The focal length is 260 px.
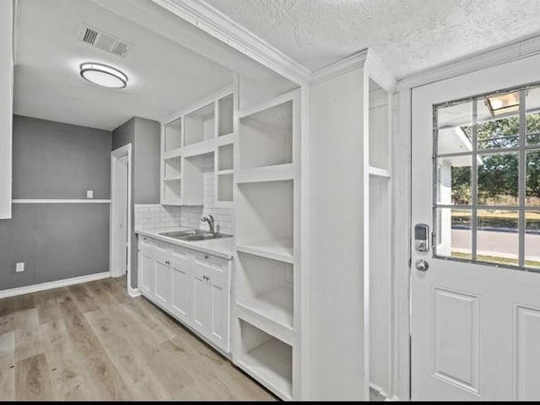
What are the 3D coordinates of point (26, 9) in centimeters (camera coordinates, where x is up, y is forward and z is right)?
(110, 144, -138)

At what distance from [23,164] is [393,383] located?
4.87 metres

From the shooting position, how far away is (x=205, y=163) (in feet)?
10.6

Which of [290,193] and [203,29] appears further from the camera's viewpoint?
[290,193]

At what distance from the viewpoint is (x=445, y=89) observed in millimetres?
1578

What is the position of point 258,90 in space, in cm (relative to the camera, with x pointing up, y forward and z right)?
(83, 189, -8)

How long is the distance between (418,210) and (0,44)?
196 centimetres

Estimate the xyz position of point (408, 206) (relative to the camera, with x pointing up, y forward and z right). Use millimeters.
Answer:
(-24, 1708, 923)

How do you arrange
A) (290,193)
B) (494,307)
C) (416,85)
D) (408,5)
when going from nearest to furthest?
(408,5)
(494,307)
(416,85)
(290,193)

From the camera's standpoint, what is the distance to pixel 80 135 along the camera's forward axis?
3891 millimetres

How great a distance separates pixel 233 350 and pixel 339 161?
161 centimetres

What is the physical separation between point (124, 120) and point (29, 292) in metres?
2.67

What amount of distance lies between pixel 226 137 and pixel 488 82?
194cm

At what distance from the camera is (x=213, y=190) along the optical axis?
319 centimetres

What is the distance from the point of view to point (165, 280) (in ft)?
9.06

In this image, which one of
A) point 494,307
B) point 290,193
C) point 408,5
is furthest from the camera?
point 290,193

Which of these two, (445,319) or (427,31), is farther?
(445,319)

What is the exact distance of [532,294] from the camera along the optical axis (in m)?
1.31

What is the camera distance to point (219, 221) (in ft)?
10.1

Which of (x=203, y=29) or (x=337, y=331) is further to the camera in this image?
(x=337, y=331)

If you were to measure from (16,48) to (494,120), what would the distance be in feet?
10.4

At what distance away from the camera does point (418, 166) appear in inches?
65.6

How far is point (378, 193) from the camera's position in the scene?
1826 millimetres
